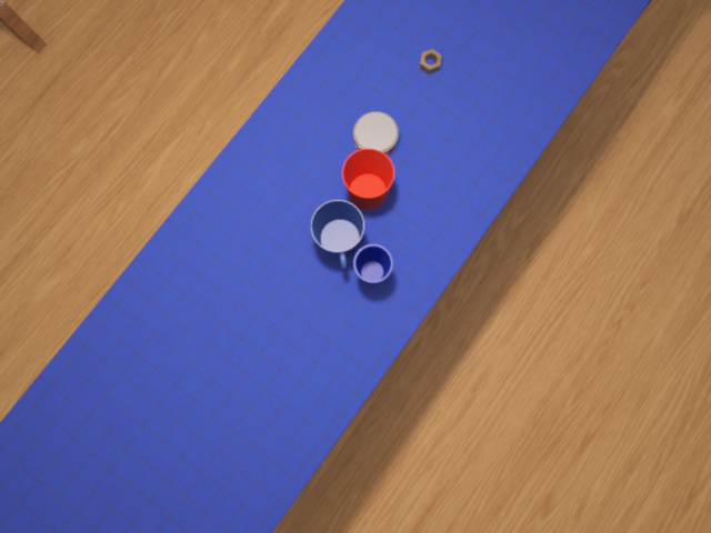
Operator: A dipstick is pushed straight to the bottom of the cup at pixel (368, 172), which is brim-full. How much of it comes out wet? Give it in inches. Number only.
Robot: 4.0
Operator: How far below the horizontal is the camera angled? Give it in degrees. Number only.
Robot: 80
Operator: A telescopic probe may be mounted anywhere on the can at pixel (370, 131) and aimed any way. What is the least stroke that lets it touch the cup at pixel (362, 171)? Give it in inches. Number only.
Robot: 1.0
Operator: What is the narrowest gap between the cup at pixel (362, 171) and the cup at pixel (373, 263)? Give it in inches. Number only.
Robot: 3.1
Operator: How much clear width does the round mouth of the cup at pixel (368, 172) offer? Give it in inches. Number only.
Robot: 3.4
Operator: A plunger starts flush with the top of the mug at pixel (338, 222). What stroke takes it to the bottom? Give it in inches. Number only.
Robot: 3.7
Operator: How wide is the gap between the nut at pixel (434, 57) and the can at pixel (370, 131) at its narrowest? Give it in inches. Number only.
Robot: 5.0
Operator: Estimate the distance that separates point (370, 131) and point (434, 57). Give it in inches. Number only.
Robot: 8.3
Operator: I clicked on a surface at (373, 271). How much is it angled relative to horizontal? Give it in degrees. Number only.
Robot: 0
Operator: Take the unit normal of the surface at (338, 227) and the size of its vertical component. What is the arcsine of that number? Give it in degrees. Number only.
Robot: 89
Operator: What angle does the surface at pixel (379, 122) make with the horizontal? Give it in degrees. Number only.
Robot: 0
